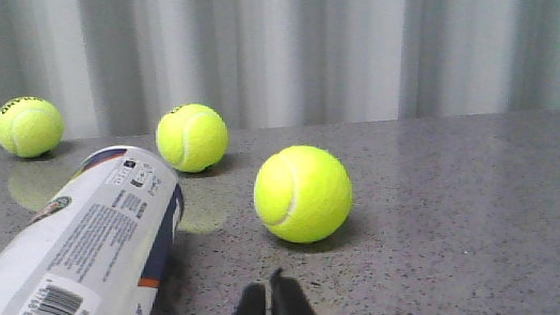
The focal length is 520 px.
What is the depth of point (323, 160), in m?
0.349
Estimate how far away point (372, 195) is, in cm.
43.8
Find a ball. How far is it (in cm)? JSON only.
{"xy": [303, 194], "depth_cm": 33.3}
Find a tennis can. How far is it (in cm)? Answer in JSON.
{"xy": [64, 286], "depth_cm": 19.9}
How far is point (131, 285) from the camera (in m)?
0.230
